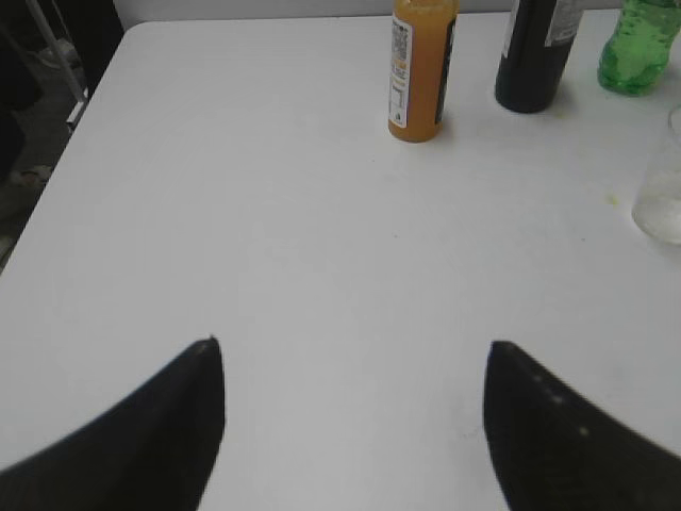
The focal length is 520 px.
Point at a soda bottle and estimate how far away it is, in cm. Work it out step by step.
Position in the image: (634, 58)
Opposite edges: (614, 33), (668, 53)
Apparent span = sqrt((668 - 614)**2 + (53 - 33)**2) = 58 px
Physical span ~ 5.4 cm
Depth = focal length * physical span / apparent span = 520 * 5.4 / 58 = 48.4 cm
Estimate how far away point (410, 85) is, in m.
0.452
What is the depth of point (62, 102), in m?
1.830
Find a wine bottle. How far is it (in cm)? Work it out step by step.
Position in the image: (543, 26)
Opposite edges: (504, 45), (566, 60)
Apparent span = sqrt((566 - 504)**2 + (60 - 45)**2) = 64 px
Physical span ~ 5.8 cm
Depth = focal length * physical span / apparent span = 520 * 5.8 / 64 = 47.1 cm
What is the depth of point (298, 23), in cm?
64.6
